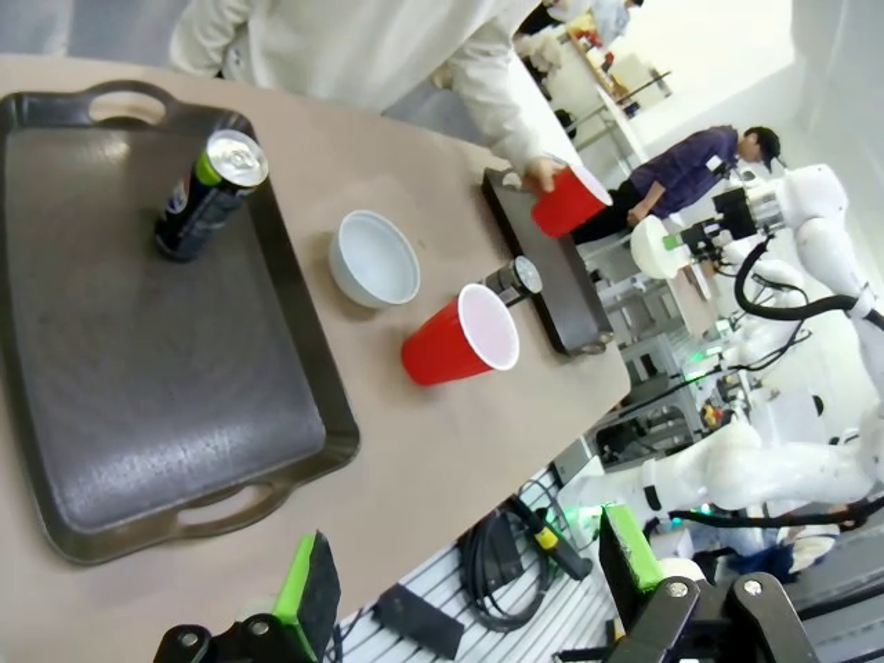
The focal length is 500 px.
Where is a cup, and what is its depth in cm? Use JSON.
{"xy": [471, 339], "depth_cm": 50.1}
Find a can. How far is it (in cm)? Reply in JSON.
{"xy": [228, 169], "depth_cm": 31.8}
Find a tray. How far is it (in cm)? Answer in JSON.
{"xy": [170, 386], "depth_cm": 34.5}
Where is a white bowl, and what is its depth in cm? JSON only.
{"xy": [376, 270], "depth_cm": 57.3}
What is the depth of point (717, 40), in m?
3.253
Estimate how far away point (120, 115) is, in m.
0.375
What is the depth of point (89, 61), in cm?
36.4
